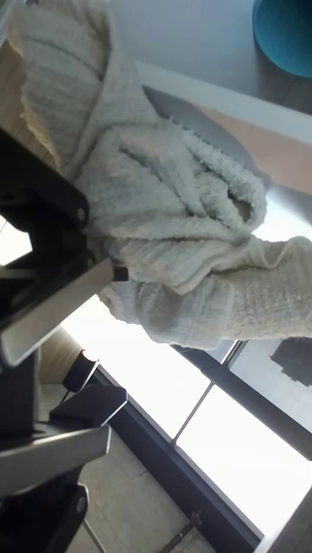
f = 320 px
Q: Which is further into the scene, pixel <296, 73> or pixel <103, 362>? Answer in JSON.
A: {"estimate": "pixel <103, 362>"}
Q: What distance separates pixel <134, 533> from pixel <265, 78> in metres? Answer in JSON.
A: {"estimate_m": 2.96}
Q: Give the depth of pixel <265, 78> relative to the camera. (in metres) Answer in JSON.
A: {"estimate_m": 0.30}
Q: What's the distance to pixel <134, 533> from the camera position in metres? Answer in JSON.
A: {"estimate_m": 2.38}
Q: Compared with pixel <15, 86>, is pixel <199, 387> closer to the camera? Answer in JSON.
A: {"estimate": false}
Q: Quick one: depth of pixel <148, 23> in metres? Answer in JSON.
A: {"estimate_m": 0.16}
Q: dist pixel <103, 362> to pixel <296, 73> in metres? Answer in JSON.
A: {"estimate_m": 3.63}
